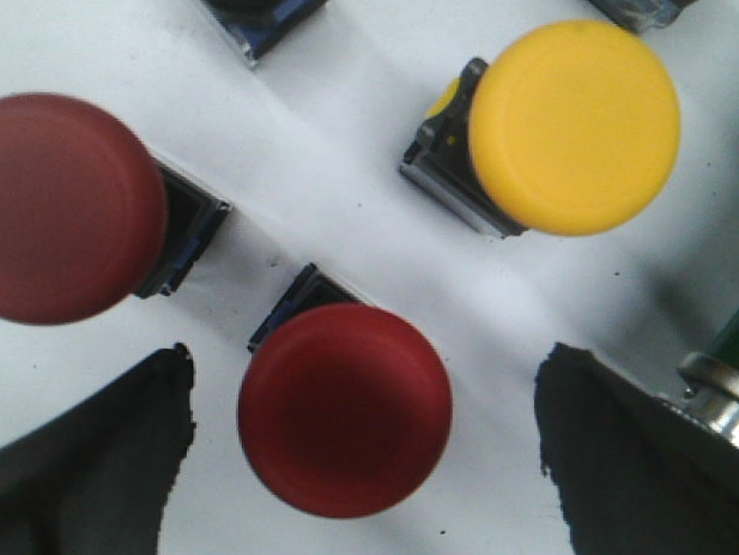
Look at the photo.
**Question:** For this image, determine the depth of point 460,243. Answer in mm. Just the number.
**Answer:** 180

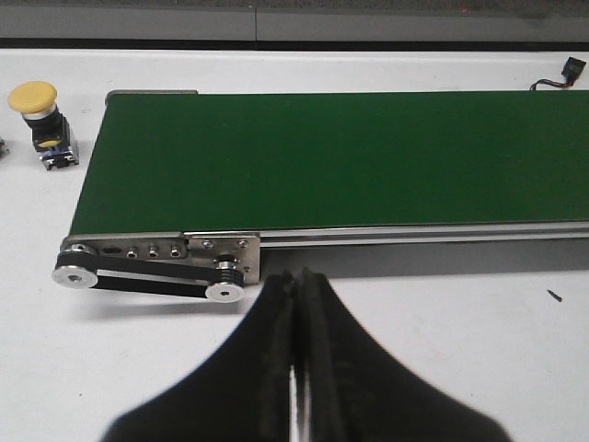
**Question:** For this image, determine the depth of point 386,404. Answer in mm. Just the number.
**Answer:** 61

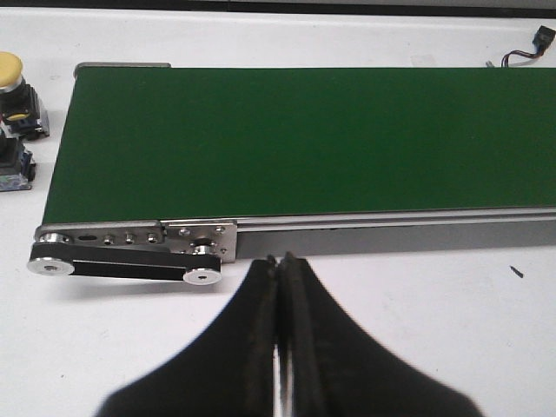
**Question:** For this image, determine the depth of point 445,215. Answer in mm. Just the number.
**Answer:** 317

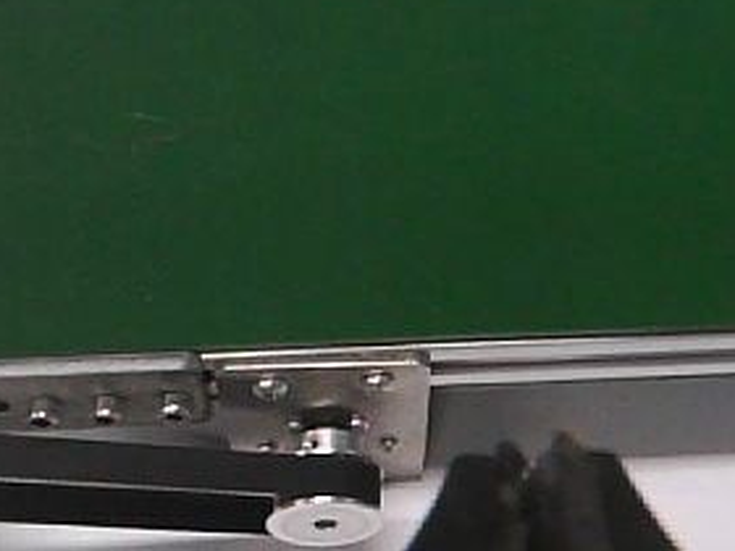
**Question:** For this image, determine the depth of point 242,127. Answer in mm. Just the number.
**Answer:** 333

